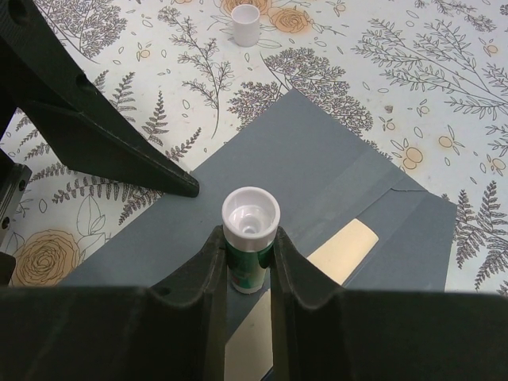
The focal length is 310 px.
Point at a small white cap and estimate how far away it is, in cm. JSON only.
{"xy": [246, 15], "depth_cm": 22.3}
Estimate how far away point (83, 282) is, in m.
0.17
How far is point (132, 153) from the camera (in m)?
0.15
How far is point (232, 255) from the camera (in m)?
0.12
